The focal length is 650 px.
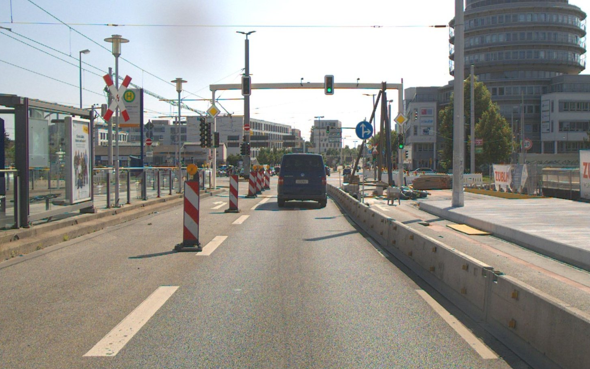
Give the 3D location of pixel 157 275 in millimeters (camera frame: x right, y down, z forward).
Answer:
(-1870, 1183, 8983)

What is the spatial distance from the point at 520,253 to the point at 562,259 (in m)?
0.85

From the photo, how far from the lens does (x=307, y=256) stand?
10.9 metres

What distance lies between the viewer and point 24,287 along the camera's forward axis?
26.3 feet

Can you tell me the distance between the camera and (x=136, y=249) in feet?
38.7

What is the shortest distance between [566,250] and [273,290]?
6216 mm

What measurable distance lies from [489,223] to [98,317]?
465 inches

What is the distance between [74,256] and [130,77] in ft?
27.8

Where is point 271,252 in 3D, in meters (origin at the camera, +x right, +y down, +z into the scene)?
(-0.41, 1.13, 11.44)

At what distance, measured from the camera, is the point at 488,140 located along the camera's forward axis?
75.3m

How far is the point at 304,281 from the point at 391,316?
219cm

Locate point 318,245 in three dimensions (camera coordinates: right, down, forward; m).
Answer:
(0.45, 1.11, 12.51)

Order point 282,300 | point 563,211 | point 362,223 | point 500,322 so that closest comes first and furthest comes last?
point 500,322, point 282,300, point 362,223, point 563,211

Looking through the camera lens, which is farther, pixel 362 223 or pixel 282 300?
pixel 362 223

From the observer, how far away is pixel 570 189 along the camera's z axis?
25.8 metres

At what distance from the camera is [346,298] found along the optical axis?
766 centimetres

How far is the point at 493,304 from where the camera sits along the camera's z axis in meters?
6.41

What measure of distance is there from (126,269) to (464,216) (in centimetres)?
1178

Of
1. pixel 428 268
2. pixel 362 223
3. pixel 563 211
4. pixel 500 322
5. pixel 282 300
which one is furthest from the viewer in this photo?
pixel 563 211

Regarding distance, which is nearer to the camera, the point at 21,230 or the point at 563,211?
the point at 21,230

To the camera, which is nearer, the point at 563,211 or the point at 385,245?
the point at 385,245

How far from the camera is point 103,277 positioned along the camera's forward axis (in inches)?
347

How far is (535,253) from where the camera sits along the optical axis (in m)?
12.1
